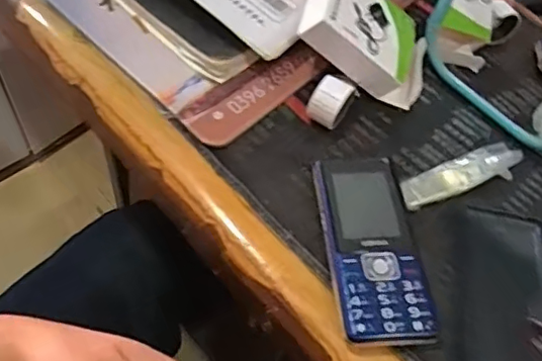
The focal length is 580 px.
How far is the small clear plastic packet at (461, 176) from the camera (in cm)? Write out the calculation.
Opposite edges: (401, 194), (523, 155)
Real size across the line of sight ≈ 9.3 cm
Size in the image = √((523 − 401)² + (194 − 155)²) = 128 px
Distance = focal length × real size / size in the image = 580 × 9.3 / 128 = 42.1 cm
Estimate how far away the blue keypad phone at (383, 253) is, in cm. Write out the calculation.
Opposite edges: (348, 161), (396, 346)
Real size across the line of sight ≈ 12.7 cm
Size in the image = √((396 − 348)² + (346 − 161)²) = 191 px
Distance = focal length × real size / size in the image = 580 × 12.7 / 191 = 38.6 cm
